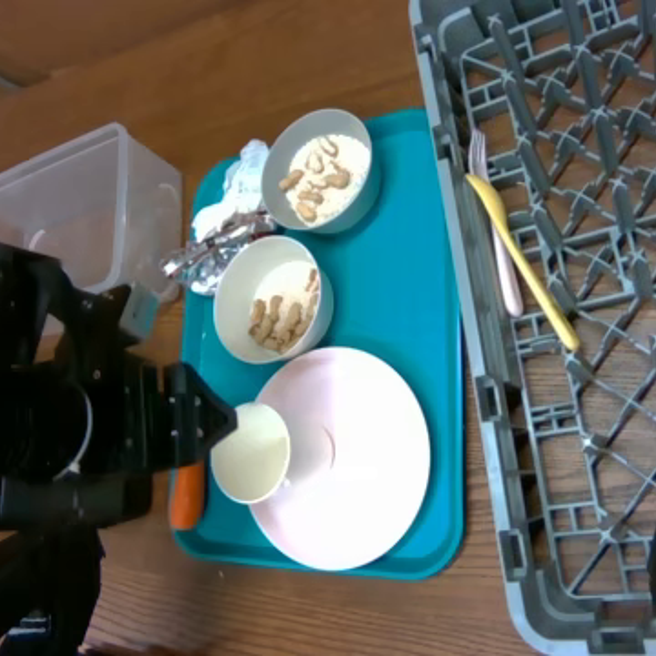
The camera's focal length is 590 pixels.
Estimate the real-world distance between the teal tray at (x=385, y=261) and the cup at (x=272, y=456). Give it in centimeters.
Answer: Around 20.4 cm
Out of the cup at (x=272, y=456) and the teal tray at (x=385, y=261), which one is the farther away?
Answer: The teal tray
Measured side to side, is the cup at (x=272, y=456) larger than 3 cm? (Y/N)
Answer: Y
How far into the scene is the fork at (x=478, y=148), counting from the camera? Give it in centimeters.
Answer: Around 49.0 cm
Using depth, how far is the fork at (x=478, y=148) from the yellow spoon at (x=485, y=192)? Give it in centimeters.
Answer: Around 6.4 cm
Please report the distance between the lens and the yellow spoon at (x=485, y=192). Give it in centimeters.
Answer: Around 44.6 cm
